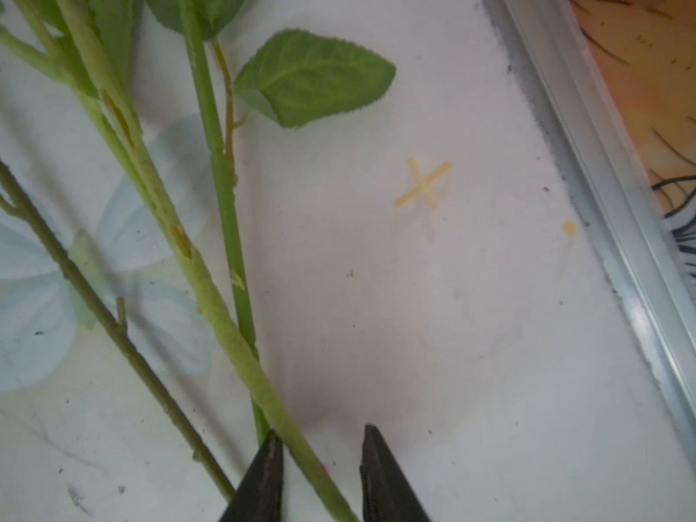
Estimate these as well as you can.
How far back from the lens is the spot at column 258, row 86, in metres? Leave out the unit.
0.090
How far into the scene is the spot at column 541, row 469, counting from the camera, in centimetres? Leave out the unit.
11.0
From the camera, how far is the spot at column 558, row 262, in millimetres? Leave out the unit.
112
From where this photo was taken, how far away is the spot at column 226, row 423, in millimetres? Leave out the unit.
100
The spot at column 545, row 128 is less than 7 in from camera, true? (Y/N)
Y
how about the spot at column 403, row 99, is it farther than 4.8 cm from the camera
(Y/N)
Y
